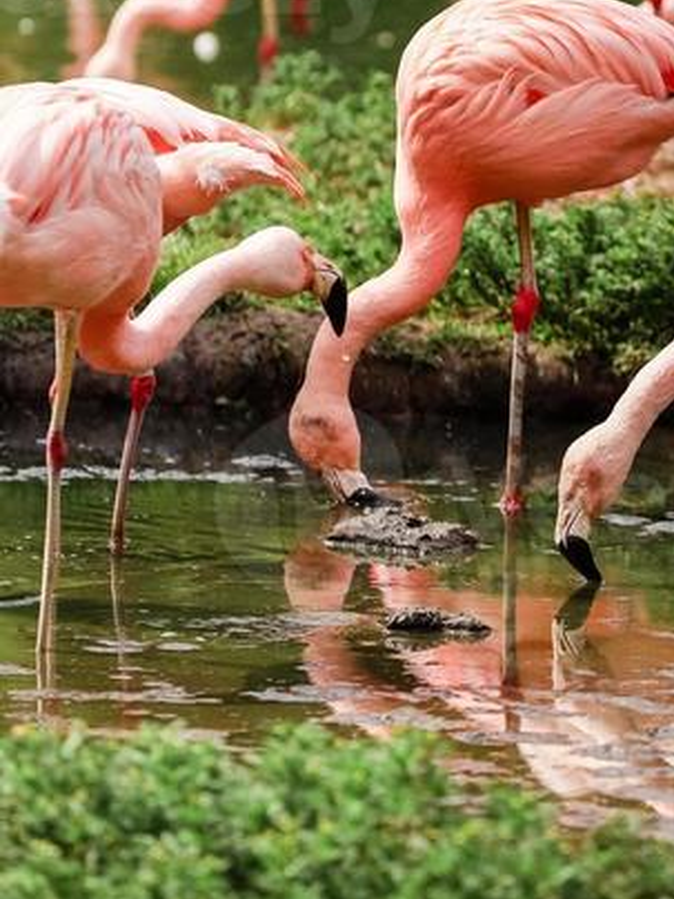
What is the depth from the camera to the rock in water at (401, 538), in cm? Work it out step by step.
Edge pixels: (335, 518), (474, 555)
True size across the line of sight ≈ 23.9 cm
Size in the image = √((474 − 335)² + (555 − 518)²) = 144 px
Focal length ≈ 6990 px
Depth = focal length × true size / size in the image = 6990 × 23.9 / 144 = 1160.1 cm
